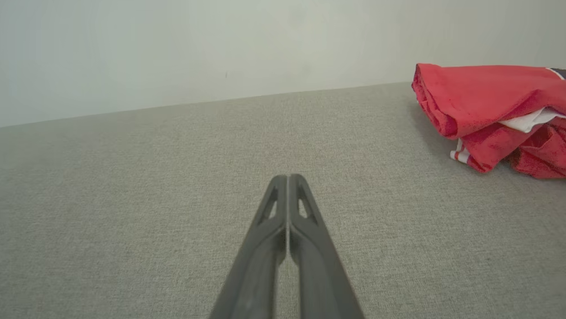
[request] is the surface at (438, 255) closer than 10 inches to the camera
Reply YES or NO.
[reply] YES
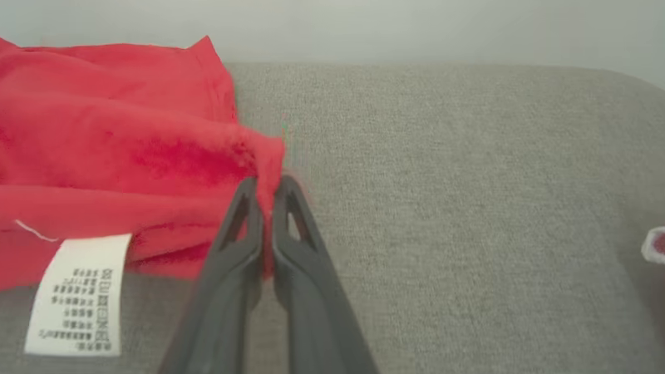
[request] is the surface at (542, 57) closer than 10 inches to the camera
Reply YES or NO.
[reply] NO
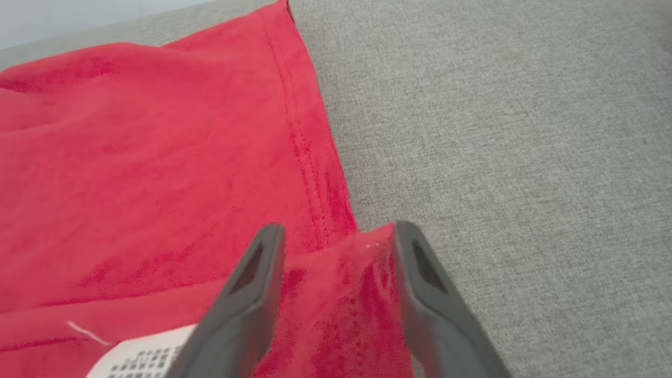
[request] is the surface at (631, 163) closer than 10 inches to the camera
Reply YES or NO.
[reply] YES
